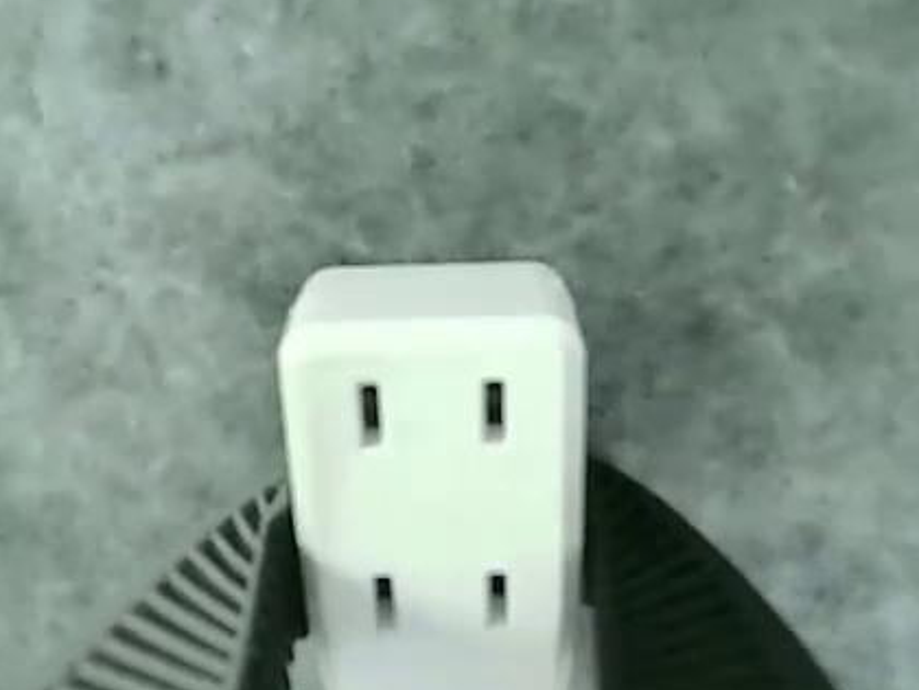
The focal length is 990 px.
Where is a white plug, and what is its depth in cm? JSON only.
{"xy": [434, 380], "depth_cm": 8.6}
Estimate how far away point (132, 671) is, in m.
0.084
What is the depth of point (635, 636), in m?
0.086
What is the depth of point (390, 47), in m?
0.097
